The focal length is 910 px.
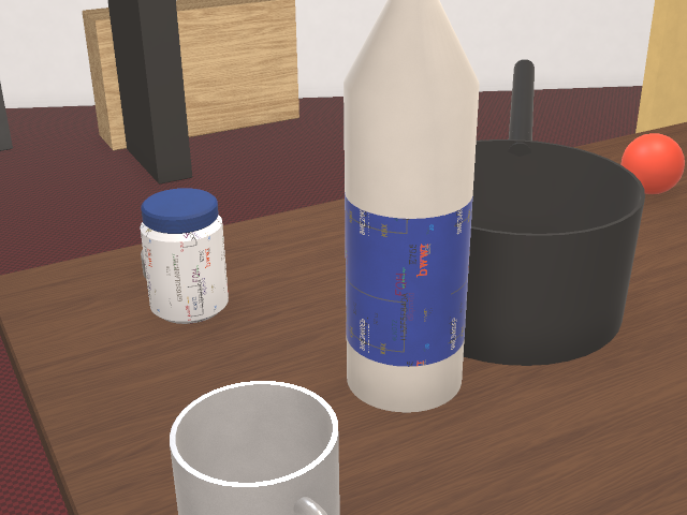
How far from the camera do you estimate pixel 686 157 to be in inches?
43.39

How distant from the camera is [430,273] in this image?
2.002ft

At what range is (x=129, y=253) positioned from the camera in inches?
35.02

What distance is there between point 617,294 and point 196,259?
0.338 meters

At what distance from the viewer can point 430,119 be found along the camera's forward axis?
1.836 feet

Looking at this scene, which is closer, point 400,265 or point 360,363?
point 400,265

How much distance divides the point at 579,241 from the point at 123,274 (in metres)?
0.422

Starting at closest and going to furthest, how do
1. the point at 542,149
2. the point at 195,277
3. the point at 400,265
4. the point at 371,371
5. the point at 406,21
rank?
the point at 406,21 → the point at 400,265 → the point at 371,371 → the point at 195,277 → the point at 542,149

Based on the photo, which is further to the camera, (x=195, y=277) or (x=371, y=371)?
(x=195, y=277)

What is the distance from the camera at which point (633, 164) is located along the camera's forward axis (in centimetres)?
97.4

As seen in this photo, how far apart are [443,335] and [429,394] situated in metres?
0.048

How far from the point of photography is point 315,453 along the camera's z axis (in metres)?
0.525

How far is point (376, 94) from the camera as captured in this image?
560mm

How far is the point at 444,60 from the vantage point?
559 mm

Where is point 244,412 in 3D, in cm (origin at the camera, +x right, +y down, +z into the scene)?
(-5.7, 8.9, 52.6)

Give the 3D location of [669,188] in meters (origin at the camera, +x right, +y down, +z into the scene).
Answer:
(0.353, -0.075, 0.981)

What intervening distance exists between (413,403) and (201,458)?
19.1cm

